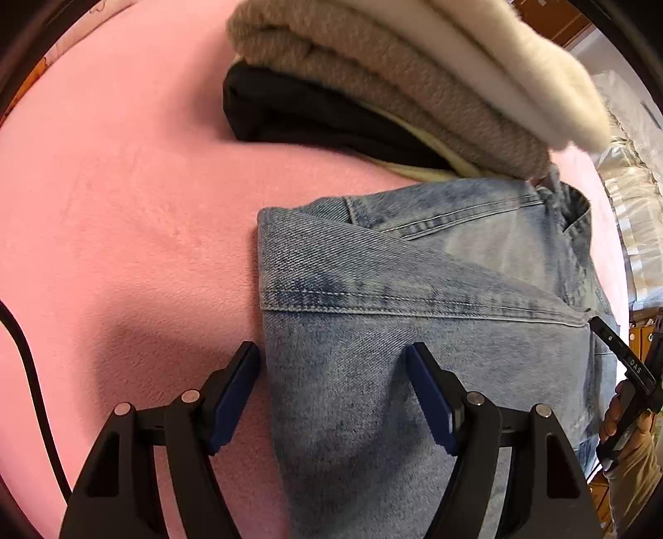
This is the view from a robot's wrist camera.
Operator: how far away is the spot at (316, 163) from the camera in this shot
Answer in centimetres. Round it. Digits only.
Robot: 14
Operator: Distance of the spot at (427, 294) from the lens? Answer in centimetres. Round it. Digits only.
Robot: 12
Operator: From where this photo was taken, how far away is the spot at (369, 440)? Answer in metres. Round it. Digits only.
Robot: 0.10
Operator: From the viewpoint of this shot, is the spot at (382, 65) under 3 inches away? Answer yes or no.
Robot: No.
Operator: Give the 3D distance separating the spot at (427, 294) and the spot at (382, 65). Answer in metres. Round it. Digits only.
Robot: 0.12
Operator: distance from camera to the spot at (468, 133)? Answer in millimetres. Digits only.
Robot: 126
